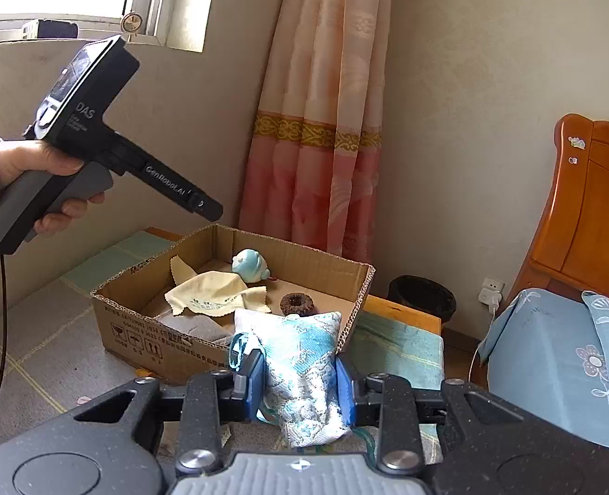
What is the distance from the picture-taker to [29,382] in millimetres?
263

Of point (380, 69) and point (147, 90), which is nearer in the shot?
point (147, 90)

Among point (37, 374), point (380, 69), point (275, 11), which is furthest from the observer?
point (380, 69)

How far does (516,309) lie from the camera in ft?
3.113

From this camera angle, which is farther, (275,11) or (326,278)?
(275,11)

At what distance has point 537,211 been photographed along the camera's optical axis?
103.9 centimetres

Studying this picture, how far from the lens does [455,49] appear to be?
3.198 ft

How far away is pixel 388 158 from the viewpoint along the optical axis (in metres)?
1.190

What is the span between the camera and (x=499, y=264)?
45.62 inches

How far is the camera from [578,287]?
87.4 centimetres

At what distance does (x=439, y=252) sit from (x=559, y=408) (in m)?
0.800

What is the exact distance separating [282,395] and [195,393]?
43 mm

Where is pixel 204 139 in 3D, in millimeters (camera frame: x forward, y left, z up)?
(740, 225, 251)

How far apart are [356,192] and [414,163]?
1.049 ft

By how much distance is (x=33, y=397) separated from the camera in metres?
0.248

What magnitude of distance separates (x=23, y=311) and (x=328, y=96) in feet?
2.634

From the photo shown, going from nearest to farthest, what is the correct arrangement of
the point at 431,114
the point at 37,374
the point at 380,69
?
the point at 37,374
the point at 380,69
the point at 431,114

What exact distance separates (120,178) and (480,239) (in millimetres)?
1156

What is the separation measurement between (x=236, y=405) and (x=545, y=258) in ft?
3.743

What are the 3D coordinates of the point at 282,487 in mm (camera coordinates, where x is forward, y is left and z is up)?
(44, 3, -37)

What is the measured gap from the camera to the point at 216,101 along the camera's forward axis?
73.1cm

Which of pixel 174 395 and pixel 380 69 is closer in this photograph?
pixel 174 395

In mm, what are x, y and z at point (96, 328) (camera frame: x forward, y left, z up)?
(363, 259, -94)
